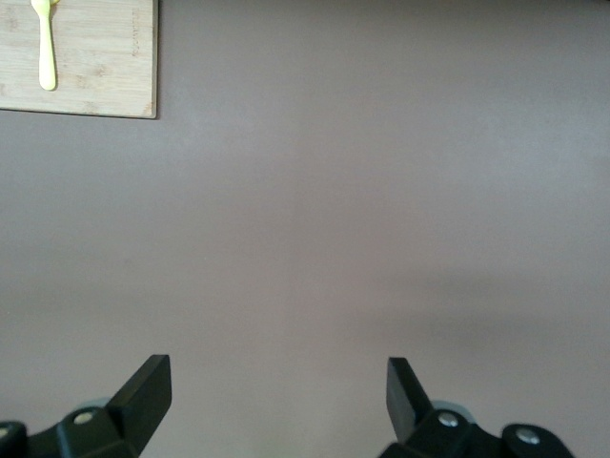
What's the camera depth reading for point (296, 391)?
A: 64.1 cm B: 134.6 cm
A
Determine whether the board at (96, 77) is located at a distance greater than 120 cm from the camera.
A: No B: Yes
A
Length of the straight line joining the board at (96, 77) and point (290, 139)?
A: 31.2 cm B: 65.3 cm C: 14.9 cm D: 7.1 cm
A
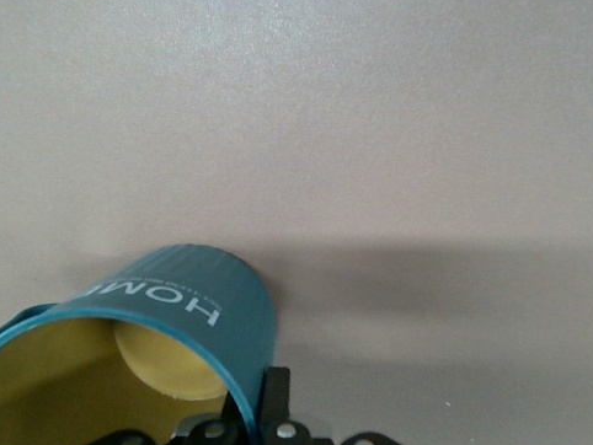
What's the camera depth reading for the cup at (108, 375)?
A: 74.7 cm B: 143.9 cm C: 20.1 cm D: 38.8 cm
C
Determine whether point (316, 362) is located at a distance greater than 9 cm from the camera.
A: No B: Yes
B
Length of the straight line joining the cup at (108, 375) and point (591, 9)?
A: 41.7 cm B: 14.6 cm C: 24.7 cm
C
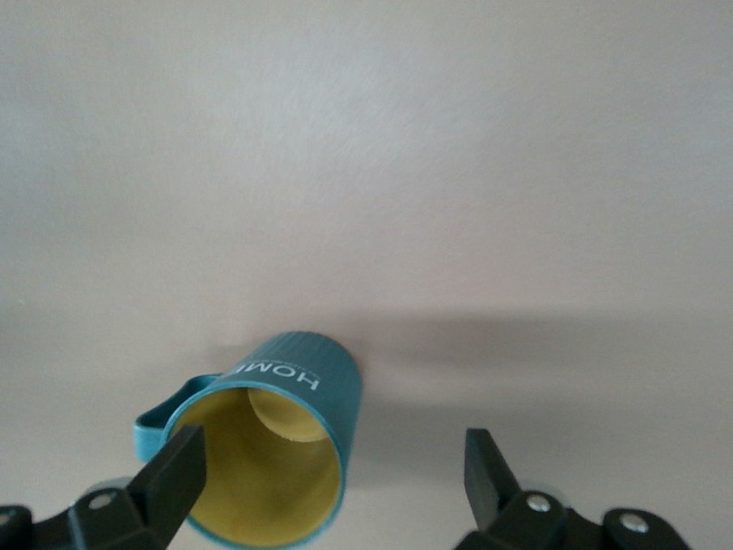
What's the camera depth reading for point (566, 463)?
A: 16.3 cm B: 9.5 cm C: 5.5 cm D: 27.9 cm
D
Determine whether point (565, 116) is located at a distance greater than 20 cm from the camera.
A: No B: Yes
B
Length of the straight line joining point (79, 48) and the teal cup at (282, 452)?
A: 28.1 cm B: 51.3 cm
A
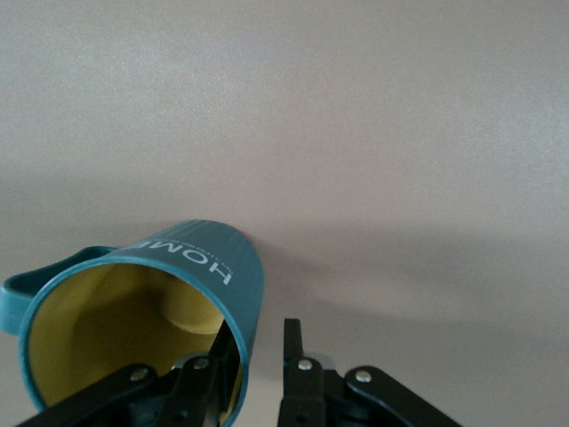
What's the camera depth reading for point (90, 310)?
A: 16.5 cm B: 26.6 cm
A
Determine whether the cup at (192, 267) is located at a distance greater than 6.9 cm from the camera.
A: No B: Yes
B
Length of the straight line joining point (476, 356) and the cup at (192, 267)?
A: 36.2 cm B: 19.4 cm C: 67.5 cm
B
